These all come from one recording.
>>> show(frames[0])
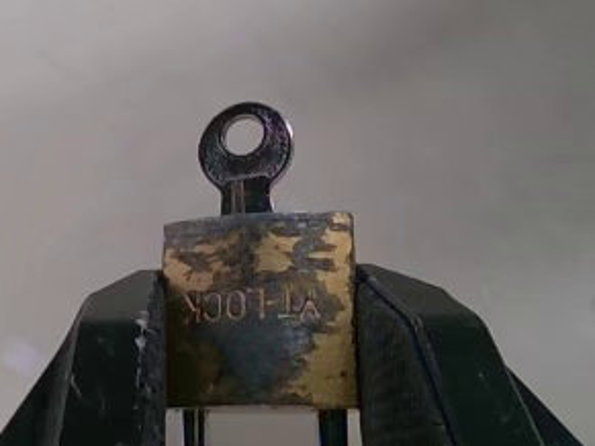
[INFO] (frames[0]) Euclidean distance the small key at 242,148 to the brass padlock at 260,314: 22 mm
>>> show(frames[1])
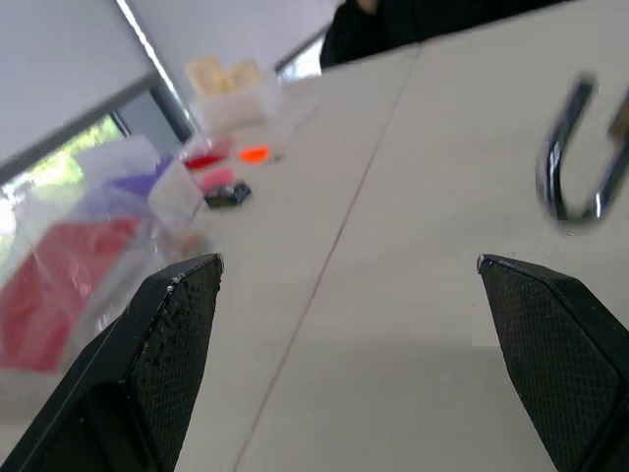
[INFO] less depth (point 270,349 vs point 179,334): Point 179,334
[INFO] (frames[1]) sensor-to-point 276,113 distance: 610 mm
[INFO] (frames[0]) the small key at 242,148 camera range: 103 mm
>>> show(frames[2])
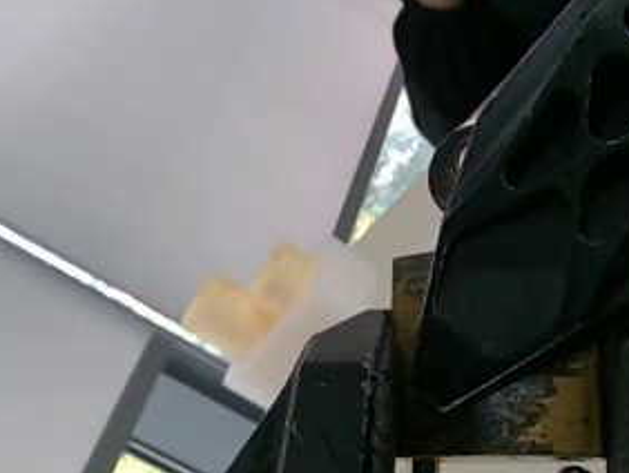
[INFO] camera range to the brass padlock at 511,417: 92 mm
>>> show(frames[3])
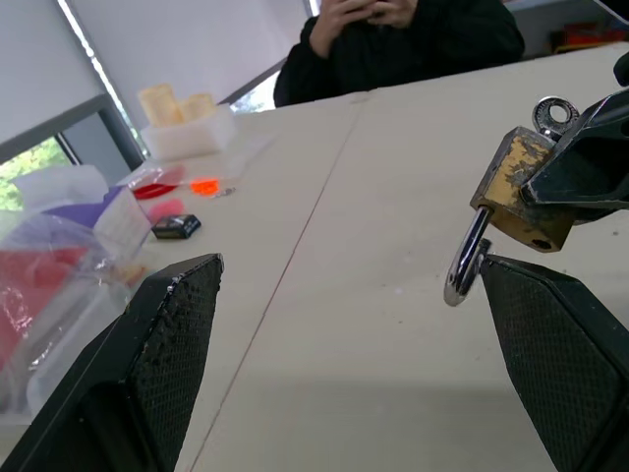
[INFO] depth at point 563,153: 96 mm
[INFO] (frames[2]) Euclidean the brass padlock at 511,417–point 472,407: 4 mm
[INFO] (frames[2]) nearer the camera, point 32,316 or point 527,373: Point 527,373
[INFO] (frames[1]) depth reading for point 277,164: 464 mm
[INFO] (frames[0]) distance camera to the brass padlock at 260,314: 94 mm
